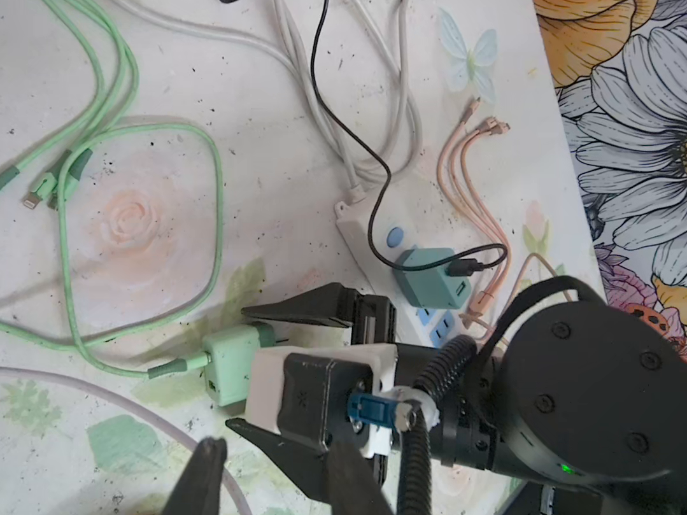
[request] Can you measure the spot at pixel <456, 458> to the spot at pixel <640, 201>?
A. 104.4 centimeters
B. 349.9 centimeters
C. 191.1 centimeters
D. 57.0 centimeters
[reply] D. 57.0 centimeters
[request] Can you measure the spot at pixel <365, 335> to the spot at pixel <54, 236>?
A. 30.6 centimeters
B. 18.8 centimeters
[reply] B. 18.8 centimeters
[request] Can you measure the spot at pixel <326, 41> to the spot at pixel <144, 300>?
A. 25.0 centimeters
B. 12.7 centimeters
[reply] A. 25.0 centimeters
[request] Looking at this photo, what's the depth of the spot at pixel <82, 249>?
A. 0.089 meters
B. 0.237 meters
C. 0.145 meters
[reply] B. 0.237 meters
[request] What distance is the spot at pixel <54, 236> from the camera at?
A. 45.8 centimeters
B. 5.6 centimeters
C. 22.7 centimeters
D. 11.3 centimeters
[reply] C. 22.7 centimeters
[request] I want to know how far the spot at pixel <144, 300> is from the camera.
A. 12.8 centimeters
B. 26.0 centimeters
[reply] B. 26.0 centimeters
